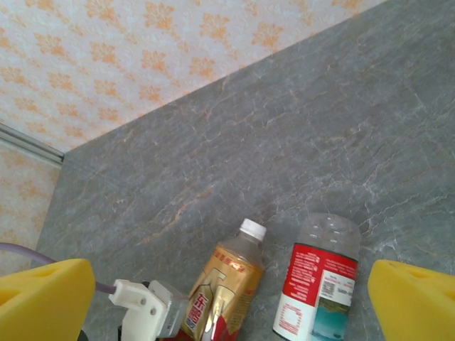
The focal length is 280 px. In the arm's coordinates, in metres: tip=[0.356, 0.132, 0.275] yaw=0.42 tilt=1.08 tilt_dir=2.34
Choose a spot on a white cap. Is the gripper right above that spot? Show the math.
White cap: at (250, 227)
Where the gripper would land: (364, 308)
Offset right in the picture ≈ -0.103 m
Offset up in the picture ≈ 0.090 m
Picture right, in the arm's axes = (cos(yaw), sin(yaw)) = (cos(0.42), sin(0.42)) = (0.913, 0.408)
Picture up, in the arm's axes = (-sin(yaw), cos(yaw)) = (-0.408, 0.913)
Move = offset right × picture right + offset up × picture up = -0.103 × (0.913, 0.408) + 0.090 × (-0.408, 0.913) = (-0.131, 0.040) m
Goal = tip + move = (0.356, 0.132) + (-0.131, 0.040) = (0.225, 0.172) m
Length of the move = √((-0.131)² + 0.040²) = 0.137 m
Lined up (within 0.02 m)? 0.137 ≥ 0.02, so no
